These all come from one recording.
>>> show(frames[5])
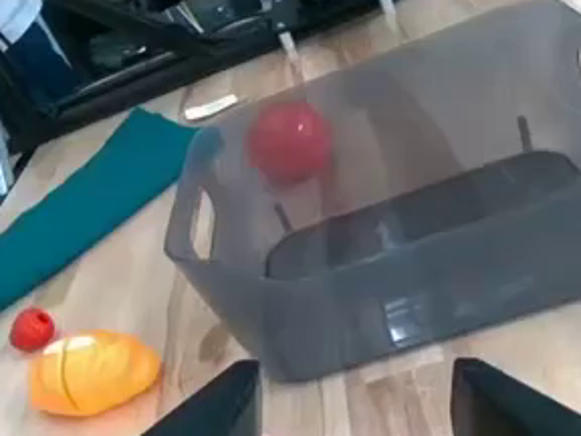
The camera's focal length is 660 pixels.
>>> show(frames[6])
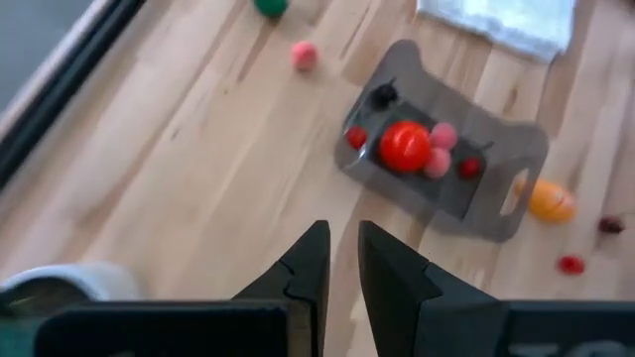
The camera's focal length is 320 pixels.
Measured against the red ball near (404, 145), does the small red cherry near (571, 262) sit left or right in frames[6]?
Right

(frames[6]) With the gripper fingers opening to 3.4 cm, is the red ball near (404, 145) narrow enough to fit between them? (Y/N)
N

